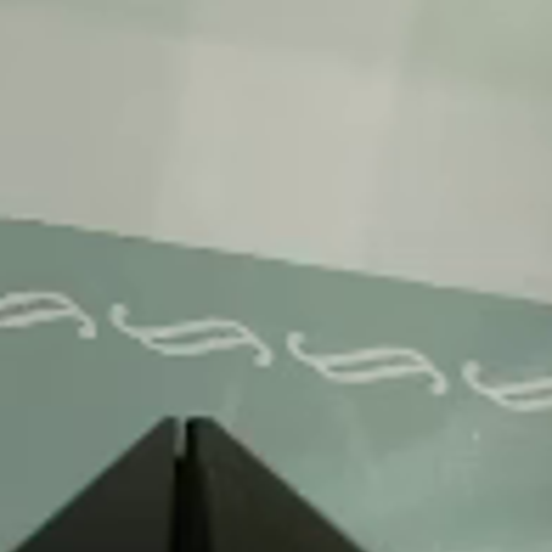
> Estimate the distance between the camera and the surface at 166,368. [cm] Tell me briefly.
I'd estimate 27.0 centimeters.
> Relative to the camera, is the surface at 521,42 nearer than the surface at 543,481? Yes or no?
yes
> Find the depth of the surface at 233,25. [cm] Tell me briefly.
Somewhere near 24.3 centimeters.
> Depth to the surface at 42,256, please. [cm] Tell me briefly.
25.9 centimeters from the camera.
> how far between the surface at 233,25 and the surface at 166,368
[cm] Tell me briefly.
7.4 centimeters
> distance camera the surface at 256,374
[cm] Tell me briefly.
I'd say 27.2 centimeters.
